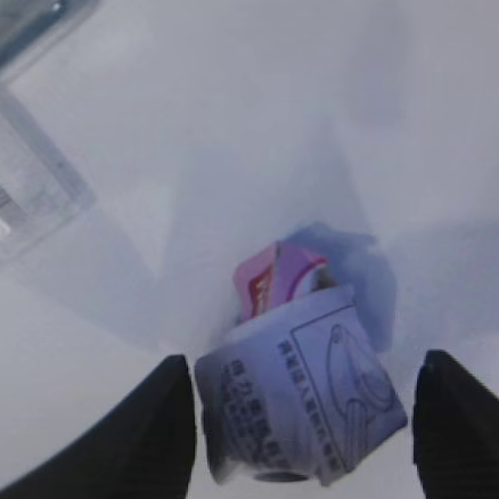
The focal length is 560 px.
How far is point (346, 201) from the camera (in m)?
0.12
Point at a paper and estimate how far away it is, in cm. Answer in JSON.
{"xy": [301, 401], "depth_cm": 10.3}
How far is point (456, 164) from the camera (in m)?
0.12
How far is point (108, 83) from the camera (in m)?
0.11
